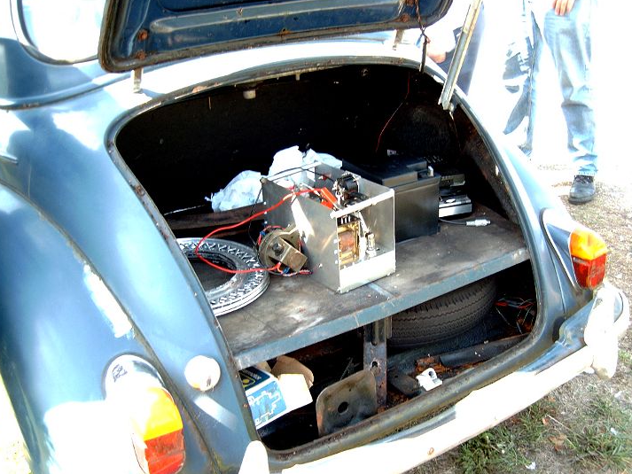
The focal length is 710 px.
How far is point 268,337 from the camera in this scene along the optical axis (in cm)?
213

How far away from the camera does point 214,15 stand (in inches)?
86.2

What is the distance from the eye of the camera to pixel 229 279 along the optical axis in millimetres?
2540

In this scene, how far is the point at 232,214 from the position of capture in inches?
117

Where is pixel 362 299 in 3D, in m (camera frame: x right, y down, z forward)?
(0.15, 0.20, 2.34)

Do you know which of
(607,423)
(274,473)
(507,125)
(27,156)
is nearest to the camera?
(274,473)

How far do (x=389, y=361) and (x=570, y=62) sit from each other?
314cm

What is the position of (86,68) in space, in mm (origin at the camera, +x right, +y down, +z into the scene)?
(-786, -577, 2450)

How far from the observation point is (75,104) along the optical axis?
2.32 m

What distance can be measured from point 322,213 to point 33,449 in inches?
43.5

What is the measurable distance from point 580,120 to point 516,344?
2.91 m

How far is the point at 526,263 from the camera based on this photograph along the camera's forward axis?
2.88 metres

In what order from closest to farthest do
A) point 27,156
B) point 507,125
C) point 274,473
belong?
1. point 274,473
2. point 27,156
3. point 507,125

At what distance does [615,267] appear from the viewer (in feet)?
13.0

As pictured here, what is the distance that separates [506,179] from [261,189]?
968 mm

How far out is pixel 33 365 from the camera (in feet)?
6.44

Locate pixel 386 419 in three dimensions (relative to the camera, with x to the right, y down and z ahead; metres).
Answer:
(0.21, 0.55, 2.16)

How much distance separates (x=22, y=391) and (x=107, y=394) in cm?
30

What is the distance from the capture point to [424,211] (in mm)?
2780

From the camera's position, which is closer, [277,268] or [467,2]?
[277,268]

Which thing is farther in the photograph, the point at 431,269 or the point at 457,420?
the point at 431,269

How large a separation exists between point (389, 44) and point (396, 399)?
1331mm

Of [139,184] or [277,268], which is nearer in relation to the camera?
[139,184]
